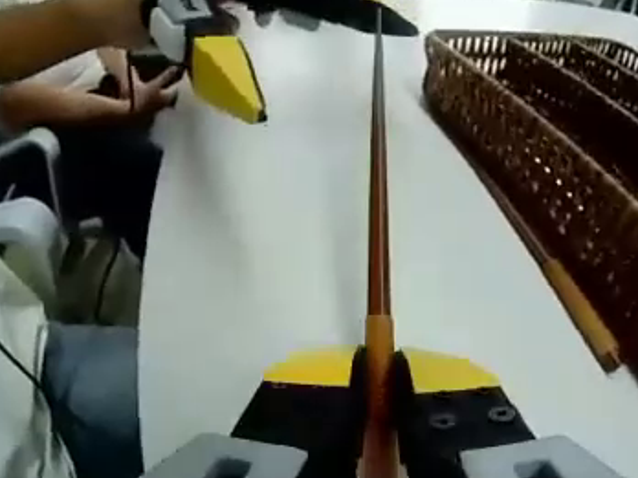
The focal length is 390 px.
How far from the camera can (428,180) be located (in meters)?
0.219

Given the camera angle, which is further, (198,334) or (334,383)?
(198,334)

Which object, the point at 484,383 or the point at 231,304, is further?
the point at 231,304

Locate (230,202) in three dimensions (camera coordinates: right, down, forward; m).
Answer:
(-0.049, -0.019, 0.210)

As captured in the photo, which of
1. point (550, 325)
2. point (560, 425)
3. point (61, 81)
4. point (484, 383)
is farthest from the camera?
point (61, 81)

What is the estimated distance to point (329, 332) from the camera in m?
0.151

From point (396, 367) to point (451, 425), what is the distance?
43 mm

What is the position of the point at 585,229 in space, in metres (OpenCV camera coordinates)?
(0.122, 0.000, 0.148)

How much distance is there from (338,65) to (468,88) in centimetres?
17.3

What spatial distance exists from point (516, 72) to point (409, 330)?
25.9 cm

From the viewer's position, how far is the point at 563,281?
154 mm

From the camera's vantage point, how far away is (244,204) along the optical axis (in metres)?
0.208

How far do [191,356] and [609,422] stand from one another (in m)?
0.165

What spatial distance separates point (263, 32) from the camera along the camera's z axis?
459mm

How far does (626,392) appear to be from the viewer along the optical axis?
113 millimetres

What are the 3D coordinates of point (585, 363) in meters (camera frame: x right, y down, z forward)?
(0.107, 0.057, 0.128)

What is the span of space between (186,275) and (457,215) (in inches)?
5.54

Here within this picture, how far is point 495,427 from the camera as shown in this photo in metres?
0.067

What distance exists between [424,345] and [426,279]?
35 mm

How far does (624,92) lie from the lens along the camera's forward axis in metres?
0.243

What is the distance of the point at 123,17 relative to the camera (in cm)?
21.8

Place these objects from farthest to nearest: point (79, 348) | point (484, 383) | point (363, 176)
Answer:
1. point (79, 348)
2. point (363, 176)
3. point (484, 383)

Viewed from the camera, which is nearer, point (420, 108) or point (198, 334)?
point (198, 334)
